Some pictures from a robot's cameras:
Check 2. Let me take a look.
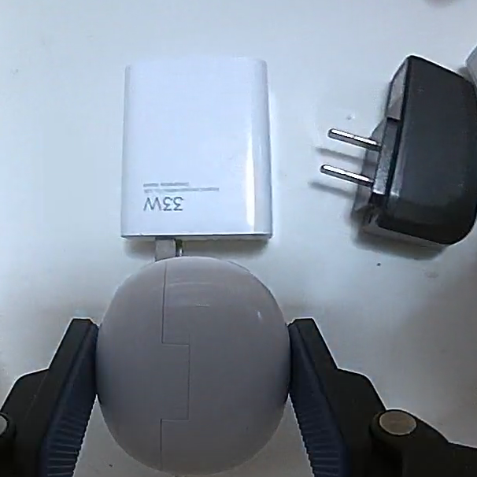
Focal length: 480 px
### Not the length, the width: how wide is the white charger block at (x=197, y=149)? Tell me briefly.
Around 1.7 inches, I'd say.

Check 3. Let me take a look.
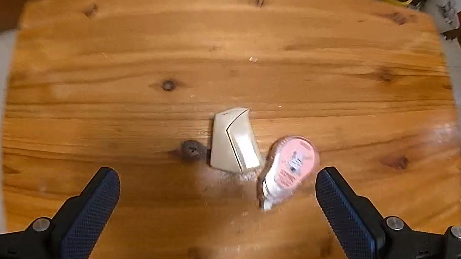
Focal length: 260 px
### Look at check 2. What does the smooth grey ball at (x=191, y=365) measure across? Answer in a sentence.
I'd put it at 1.7 inches.

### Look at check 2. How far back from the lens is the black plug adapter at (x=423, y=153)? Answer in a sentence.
It's about 5.3 inches away.

